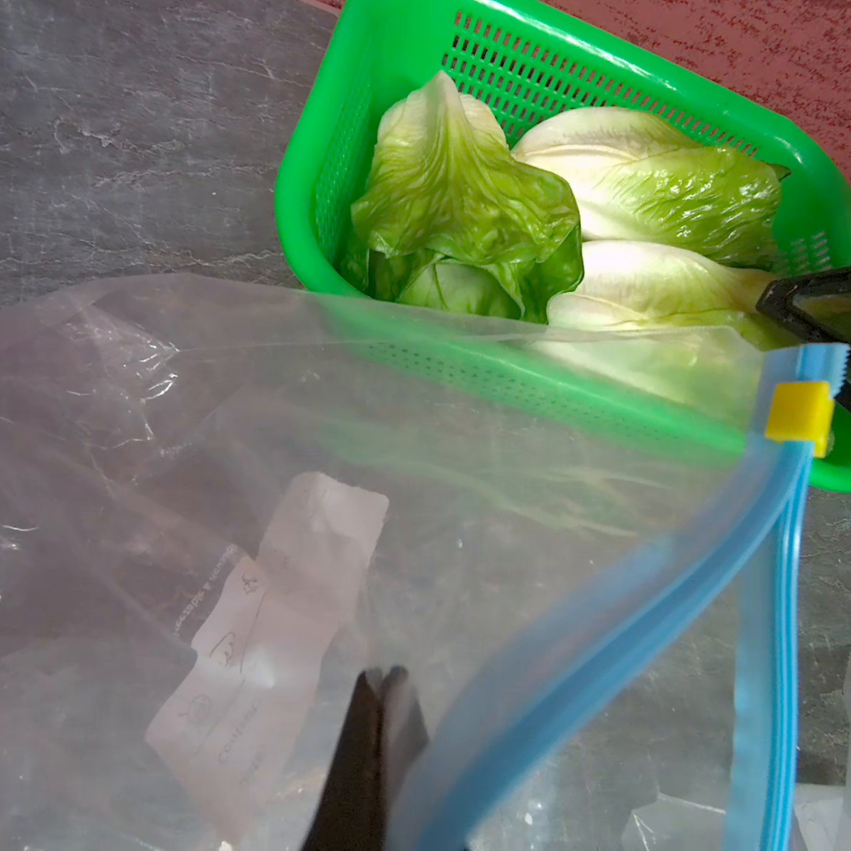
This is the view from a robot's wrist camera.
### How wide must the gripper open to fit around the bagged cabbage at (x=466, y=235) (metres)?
0.12 metres wide.

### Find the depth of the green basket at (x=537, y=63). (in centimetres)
34 centimetres or so.

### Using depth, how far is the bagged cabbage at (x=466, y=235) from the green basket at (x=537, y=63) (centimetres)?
Somewhere around 20 centimetres.

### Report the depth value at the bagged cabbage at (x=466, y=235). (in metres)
Somewhere near 0.23 metres.

